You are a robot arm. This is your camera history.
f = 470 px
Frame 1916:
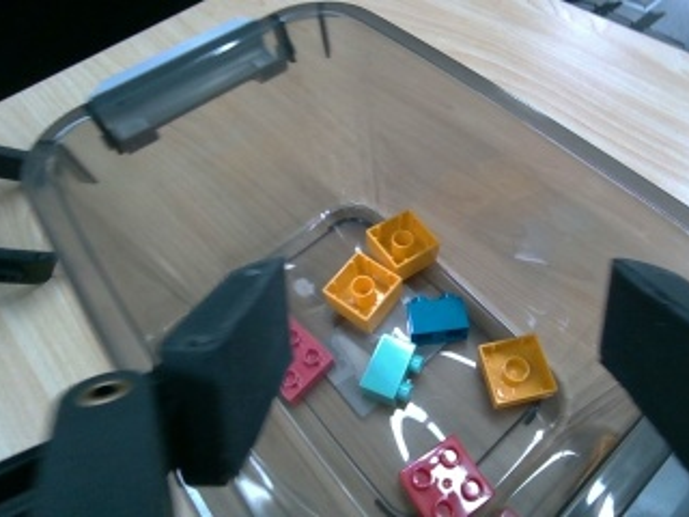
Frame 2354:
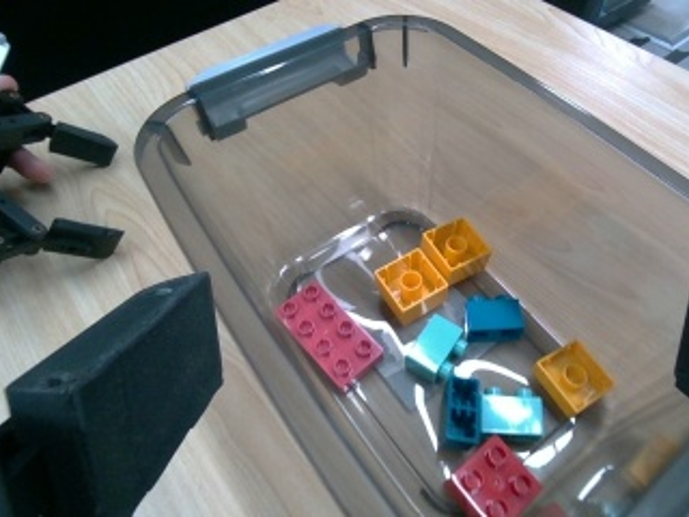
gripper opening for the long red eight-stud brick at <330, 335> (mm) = 30
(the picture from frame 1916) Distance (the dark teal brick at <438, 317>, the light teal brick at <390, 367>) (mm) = 37
